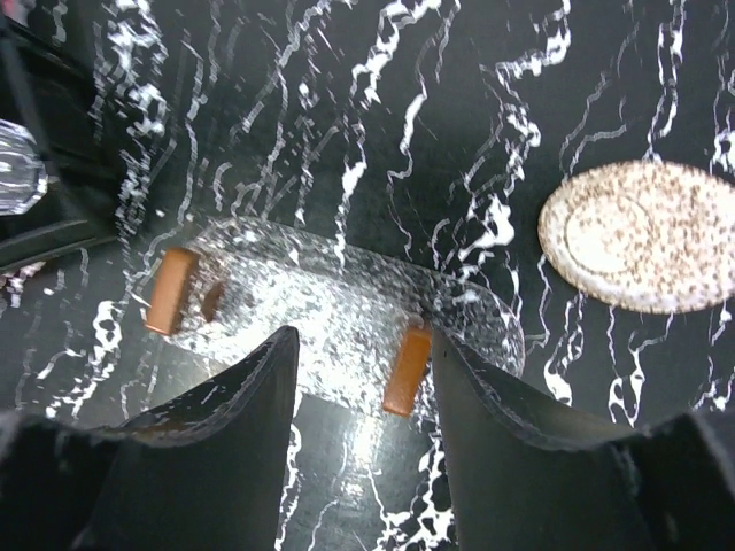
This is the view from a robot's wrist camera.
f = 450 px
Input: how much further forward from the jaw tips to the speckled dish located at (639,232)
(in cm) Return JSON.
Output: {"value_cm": 17.4}
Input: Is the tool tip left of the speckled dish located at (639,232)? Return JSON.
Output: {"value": true}
